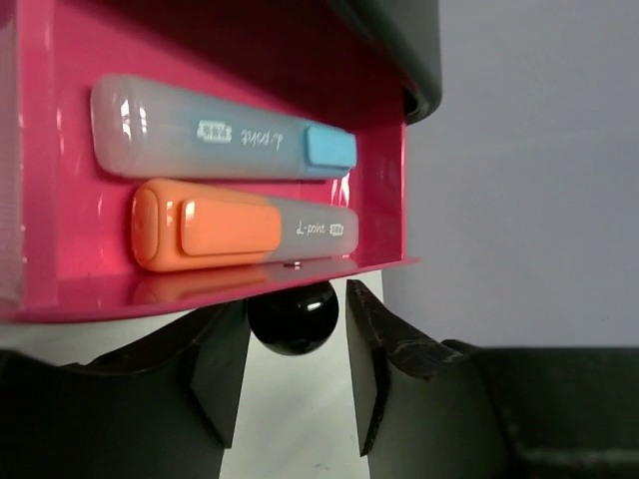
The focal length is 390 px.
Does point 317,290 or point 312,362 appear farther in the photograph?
point 312,362

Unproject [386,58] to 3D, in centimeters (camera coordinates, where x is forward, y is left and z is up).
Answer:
(13.8, -2.7, 6.6)

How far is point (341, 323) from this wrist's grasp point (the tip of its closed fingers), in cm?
35.3

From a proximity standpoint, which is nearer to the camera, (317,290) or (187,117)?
(187,117)

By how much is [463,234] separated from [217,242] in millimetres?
550

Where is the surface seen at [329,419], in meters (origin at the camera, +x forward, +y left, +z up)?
(0.453, -0.021, -0.205)

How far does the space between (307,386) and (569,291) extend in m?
0.386

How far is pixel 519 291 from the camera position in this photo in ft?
1.843

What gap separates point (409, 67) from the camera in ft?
0.484

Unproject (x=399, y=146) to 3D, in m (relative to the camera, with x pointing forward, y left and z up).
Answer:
(0.198, -0.044, 0.049)

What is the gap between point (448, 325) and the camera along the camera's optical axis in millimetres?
617

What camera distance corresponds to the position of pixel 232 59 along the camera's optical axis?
5.16 inches

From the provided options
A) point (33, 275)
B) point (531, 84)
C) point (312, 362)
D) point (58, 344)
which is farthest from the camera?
point (531, 84)

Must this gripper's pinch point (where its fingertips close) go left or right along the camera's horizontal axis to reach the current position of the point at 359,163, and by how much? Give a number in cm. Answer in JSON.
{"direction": "right", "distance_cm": 3.1}

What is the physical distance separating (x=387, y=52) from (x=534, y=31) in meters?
0.525

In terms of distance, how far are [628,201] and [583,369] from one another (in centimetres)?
59.4

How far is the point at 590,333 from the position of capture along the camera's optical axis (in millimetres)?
523

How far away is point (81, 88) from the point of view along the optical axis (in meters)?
0.092

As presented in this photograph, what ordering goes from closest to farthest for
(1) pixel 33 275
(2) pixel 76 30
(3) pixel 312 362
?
(1) pixel 33 275
(2) pixel 76 30
(3) pixel 312 362

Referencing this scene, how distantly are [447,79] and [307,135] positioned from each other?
0.525 meters

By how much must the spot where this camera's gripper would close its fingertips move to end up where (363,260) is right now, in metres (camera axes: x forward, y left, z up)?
(0.054, -0.032, 0.008)

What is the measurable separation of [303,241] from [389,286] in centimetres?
53.5

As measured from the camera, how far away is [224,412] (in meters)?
0.107

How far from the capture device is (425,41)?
15.8 centimetres

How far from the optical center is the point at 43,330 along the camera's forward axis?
200mm

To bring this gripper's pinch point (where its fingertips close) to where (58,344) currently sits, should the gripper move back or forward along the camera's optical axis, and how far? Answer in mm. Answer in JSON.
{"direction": "forward", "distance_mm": 56}

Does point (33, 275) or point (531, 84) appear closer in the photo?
point (33, 275)
